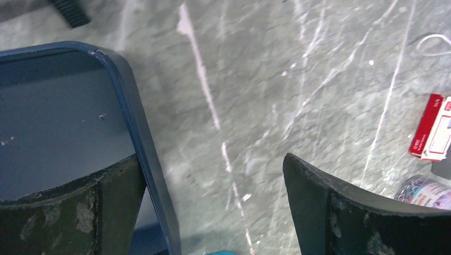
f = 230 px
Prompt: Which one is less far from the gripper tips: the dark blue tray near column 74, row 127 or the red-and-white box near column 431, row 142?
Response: dark blue tray

